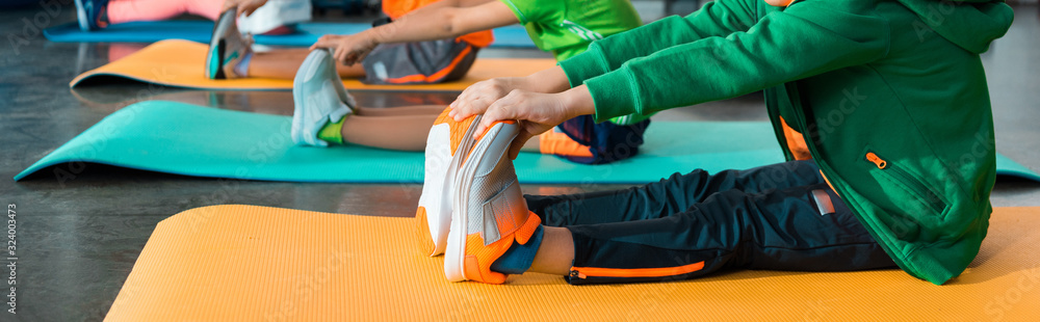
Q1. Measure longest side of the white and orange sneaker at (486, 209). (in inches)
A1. approximately 7.7 in

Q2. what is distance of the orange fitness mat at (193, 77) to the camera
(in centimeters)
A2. approximately 302.6 cm

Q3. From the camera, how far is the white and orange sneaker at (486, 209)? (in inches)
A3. approximately 55.5 in

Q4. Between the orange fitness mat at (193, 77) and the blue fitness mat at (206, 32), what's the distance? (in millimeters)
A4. approximately 1131 mm

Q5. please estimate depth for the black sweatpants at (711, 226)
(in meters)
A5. approximately 1.478 m

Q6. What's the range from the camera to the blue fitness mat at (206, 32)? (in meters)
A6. approximately 4.102 m

